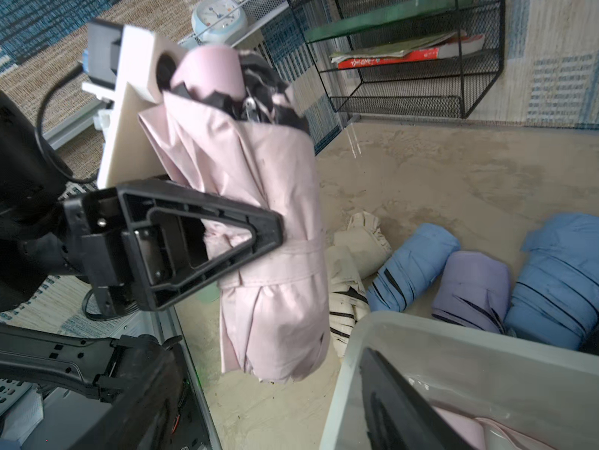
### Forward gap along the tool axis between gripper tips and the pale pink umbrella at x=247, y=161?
Close to 0.053 metres.

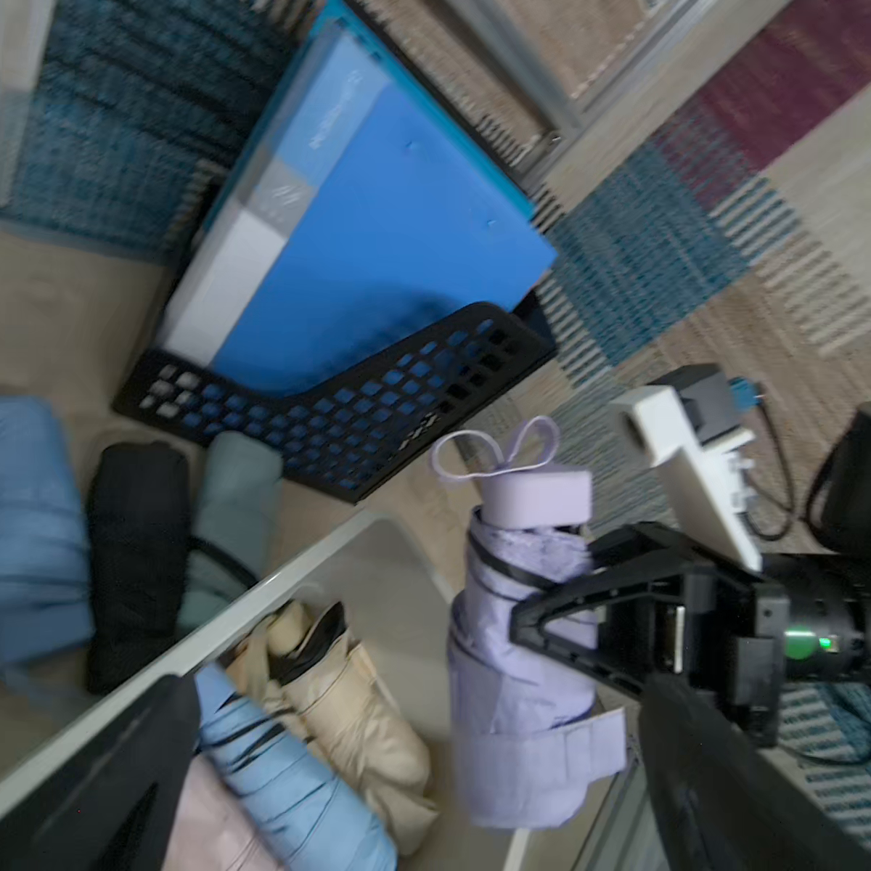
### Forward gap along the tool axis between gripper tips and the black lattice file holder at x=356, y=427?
Close to 0.333 metres.

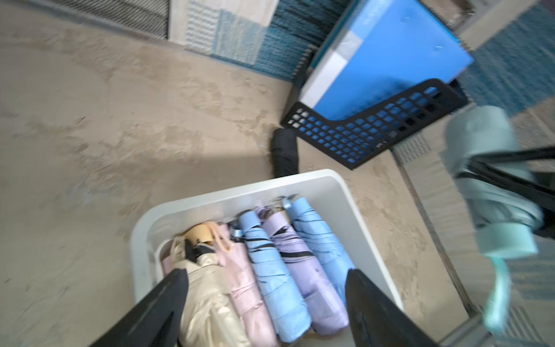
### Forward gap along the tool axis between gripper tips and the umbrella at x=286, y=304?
Close to 0.078 metres.

